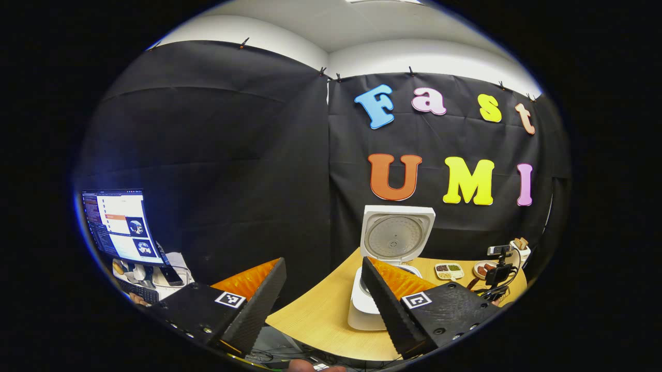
- Estimate how far from the lens the cooker seen at (362,305) is.
- 26.5 cm
- What is the depth value of pixel (397,168)?
- 87.1 cm
- Could you estimate how far pixel (211,113) is from the camera?
- 46.8 cm
- If I drew a straight line from pixel (251,89) to the cooker seen at (362,305), how long would it be?
- 96.5 cm
